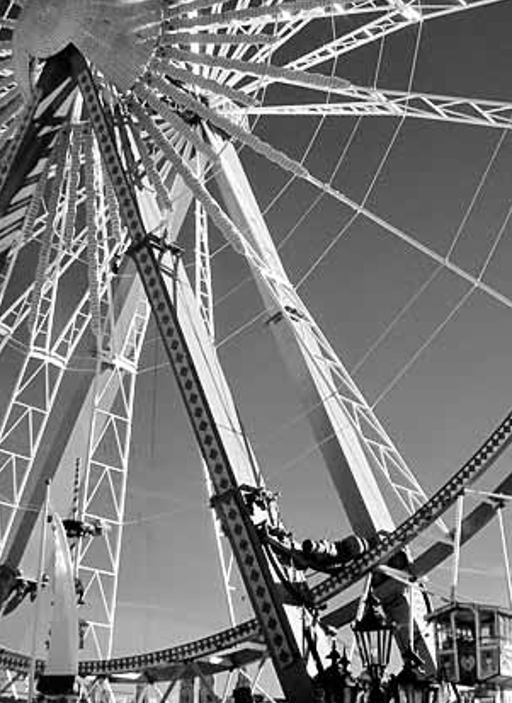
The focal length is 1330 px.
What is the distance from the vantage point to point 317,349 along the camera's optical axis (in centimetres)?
2067

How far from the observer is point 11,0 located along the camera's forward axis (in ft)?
77.3

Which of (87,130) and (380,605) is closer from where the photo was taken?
(380,605)

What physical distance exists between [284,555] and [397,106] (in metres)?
6.60

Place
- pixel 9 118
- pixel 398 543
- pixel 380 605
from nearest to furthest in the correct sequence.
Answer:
pixel 380 605, pixel 398 543, pixel 9 118

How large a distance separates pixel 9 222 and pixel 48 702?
320 inches

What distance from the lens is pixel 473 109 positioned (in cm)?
1849

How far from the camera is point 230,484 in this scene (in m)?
19.2

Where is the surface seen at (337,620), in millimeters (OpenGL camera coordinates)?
(1246, -4072, -20671)

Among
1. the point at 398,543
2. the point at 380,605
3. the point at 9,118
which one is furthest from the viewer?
the point at 9,118

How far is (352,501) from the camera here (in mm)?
21569

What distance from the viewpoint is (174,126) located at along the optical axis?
22.8 metres

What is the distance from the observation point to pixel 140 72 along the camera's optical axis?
2171 cm

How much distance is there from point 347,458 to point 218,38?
7.05 m

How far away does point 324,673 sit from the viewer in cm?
1863

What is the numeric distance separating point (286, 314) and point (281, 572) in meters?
4.13

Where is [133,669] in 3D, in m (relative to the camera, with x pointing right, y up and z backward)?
(-2.59, -6.72, -28.97)

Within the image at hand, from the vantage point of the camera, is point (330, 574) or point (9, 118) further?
point (9, 118)

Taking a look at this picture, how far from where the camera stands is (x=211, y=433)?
1951 cm

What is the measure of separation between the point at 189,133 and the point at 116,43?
6.53 ft

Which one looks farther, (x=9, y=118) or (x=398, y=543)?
(x=9, y=118)

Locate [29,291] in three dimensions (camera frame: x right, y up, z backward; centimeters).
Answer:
(-411, 109, -2430)

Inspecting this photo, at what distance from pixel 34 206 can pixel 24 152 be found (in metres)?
1.13
